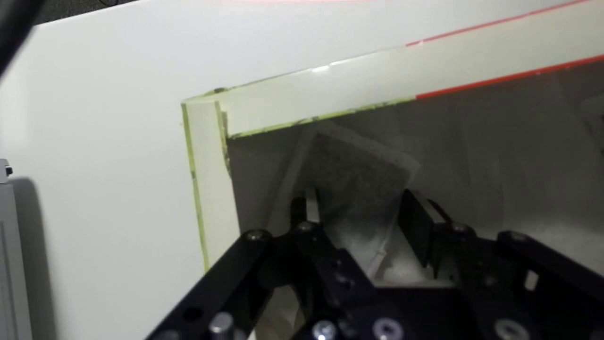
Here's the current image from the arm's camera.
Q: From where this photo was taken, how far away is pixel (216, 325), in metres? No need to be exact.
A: approx. 0.08 m
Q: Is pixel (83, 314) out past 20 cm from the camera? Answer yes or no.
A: yes
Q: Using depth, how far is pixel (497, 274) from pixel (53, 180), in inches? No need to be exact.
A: approx. 14 in
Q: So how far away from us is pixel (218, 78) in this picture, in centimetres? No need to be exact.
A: approx. 27 cm
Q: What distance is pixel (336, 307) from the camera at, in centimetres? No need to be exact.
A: approx. 8 cm
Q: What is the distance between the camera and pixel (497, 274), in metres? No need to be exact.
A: approx. 0.10 m
